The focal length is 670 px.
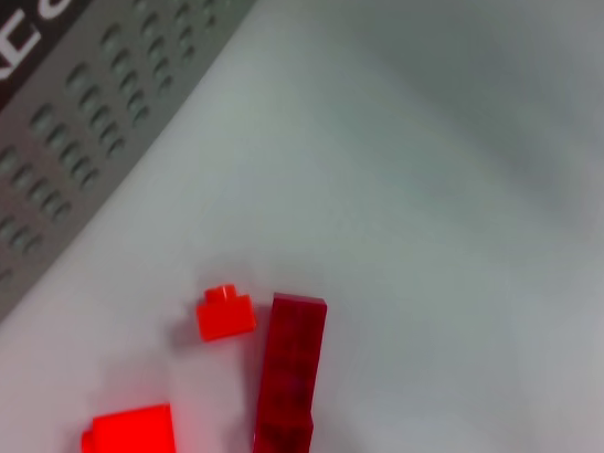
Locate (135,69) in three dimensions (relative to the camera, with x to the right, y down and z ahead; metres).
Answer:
(-0.036, -0.034, 0.147)

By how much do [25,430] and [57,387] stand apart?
1.4 centimetres

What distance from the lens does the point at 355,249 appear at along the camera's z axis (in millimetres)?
205

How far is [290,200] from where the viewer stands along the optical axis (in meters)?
0.21

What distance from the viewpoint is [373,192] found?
0.21 metres

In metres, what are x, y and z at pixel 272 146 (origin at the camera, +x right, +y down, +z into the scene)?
(-0.009, -0.025, 0.208)

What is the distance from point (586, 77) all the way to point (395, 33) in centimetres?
6.4

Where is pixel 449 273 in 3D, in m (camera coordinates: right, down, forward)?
(0.045, 0.014, 0.206)

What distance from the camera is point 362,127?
8.37 inches

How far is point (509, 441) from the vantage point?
199 mm

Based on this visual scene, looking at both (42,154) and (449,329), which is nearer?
(42,154)

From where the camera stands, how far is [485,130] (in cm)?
21.6

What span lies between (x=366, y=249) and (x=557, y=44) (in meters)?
0.10

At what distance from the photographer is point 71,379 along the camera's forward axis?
0.19 meters

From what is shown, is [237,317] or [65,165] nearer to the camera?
[65,165]

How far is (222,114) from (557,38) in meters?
0.11

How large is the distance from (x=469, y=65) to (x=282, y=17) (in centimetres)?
6.3

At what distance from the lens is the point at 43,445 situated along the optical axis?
0.19 m

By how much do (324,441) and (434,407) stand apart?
34 mm

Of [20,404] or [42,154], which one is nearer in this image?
[42,154]

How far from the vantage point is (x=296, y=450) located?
184 mm
